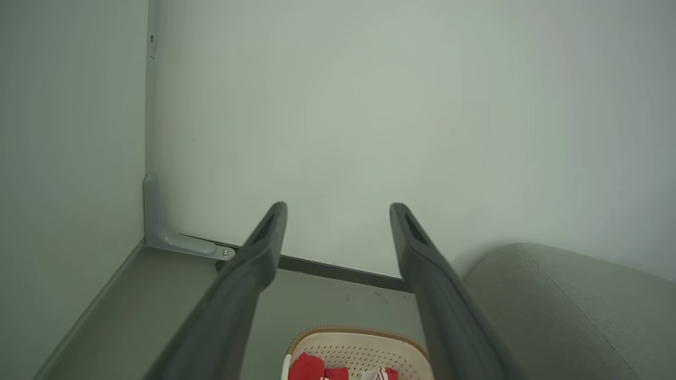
i need the depth for the basket at 365,345
[cm] Answer: 52.3 cm
How far back is the spot at 482,273 relative to the spot at 108,64, as seen by the camera, in cm? Answer: 38.5 cm
The spot at 520,21 vs the spot at 68,277: is the first one nearer the camera? Answer: no
Find the depth of the spot at 408,35. [cm] Answer: 46.7 cm
Can you estimate how far the basket at 365,345 is from the spot at 68,277, in cm? Answer: 53.3 cm
In this picture, how far from the camera is the spot at 127,65, in cm? Answer: 38.0 cm
What's the camera's distance to the spot at 593,109, in cm? Answer: 55.4 cm
